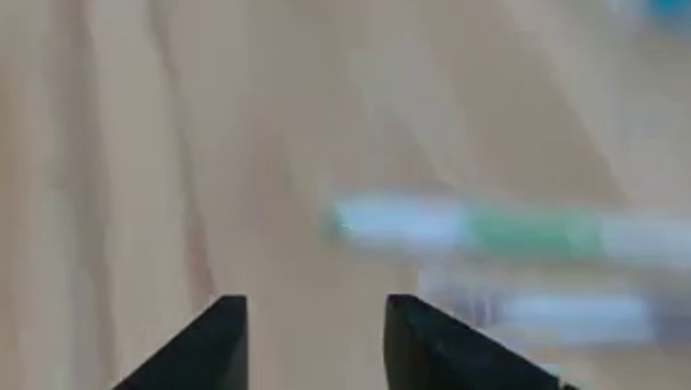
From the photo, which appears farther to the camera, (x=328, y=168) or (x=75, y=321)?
(x=328, y=168)

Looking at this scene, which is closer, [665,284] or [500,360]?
[500,360]

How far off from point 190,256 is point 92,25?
0.645 ft

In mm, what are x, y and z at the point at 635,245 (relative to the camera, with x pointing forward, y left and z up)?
(318, -122, -22)

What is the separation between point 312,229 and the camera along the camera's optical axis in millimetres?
333

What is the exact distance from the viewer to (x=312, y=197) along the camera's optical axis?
34.4cm

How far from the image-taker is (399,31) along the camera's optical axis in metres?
0.408

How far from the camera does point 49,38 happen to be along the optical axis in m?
0.431

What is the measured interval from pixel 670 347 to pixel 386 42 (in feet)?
0.694

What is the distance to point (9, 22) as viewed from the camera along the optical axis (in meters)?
0.443

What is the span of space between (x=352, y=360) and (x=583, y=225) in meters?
0.119

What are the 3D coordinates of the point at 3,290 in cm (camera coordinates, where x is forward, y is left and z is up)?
(32.1, 16.6, -4.7)

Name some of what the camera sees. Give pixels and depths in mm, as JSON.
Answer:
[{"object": "green-handled brush", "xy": [550, 234], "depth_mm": 323}]

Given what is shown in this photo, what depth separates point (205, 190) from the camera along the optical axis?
0.350m

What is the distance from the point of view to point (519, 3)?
0.414 m

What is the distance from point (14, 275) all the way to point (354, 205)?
0.170m

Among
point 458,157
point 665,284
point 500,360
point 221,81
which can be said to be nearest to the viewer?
point 500,360

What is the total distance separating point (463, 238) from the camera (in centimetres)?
32.4
